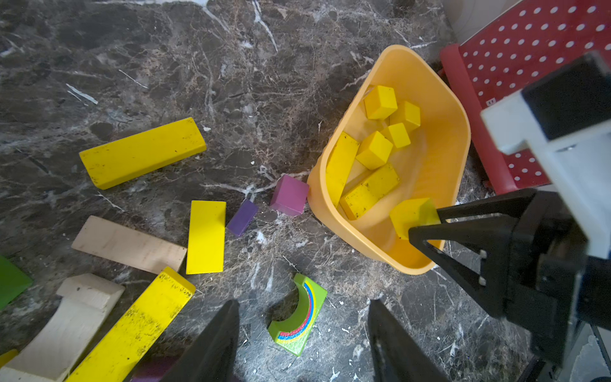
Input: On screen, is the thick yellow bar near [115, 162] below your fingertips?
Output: no
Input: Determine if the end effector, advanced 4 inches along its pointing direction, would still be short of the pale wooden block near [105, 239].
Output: no
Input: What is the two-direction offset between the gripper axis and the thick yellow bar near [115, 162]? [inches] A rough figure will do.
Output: left by 6, up by 1
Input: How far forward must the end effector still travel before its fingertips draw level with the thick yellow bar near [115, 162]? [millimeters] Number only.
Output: 106
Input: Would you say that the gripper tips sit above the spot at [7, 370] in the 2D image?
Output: yes
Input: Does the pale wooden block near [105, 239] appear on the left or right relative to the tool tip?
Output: left
